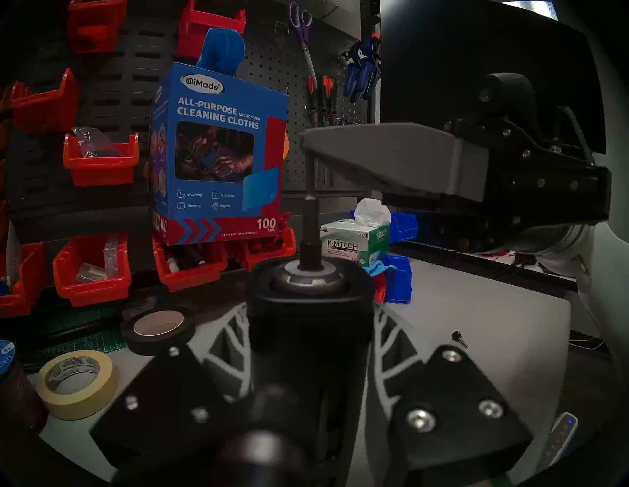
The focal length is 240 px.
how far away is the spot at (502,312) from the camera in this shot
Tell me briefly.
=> The distance from the camera to the spot at (502,312) is 44.7 cm.
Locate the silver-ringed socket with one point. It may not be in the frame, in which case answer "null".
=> (308,275)
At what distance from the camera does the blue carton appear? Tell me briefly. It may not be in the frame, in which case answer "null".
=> From the lens, the blue carton is about 31.7 cm away.
